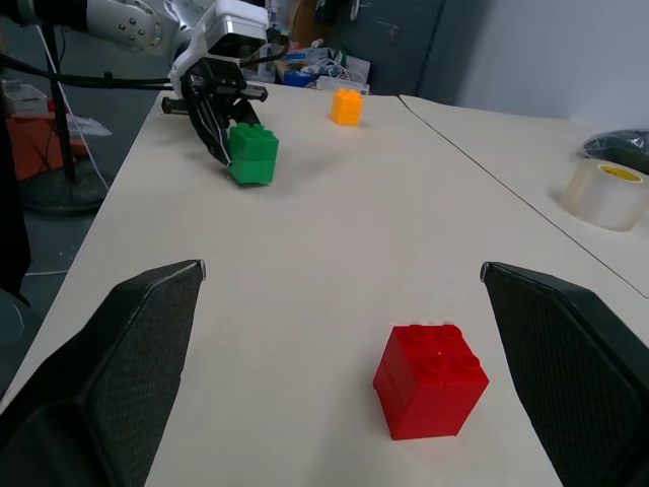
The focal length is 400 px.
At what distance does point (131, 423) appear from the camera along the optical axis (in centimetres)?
6.3

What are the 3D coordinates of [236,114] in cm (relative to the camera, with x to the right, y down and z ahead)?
(-8.0, -12.4, 38.6)

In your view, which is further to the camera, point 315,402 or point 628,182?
point 628,182

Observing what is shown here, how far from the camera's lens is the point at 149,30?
0.382m

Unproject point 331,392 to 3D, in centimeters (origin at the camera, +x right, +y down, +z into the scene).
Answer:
(0.5, 6.9, 18.6)

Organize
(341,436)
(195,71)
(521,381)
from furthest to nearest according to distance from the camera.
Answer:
1. (195,71)
2. (341,436)
3. (521,381)

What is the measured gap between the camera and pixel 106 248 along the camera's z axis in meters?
0.251

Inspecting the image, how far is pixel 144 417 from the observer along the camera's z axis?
6.7 cm

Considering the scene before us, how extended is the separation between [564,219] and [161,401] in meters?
0.429

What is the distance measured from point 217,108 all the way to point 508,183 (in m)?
0.332

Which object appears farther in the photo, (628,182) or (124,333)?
(628,182)

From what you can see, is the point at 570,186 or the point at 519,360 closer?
the point at 519,360

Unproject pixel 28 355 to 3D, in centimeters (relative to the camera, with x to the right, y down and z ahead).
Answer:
(-12.8, 5.0, 17.5)

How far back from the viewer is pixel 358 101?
1.770 feet

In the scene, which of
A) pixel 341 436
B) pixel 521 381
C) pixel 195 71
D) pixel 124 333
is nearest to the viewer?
pixel 124 333

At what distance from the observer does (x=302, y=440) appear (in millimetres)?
164

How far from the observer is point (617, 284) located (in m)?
0.305

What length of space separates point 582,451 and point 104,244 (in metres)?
0.263

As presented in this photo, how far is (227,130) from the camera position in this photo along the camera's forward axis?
38.6cm

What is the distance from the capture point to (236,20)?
12.57 inches

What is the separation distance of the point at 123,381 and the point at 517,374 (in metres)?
0.076

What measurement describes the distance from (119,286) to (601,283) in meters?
0.342

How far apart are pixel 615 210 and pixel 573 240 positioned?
0.077 m
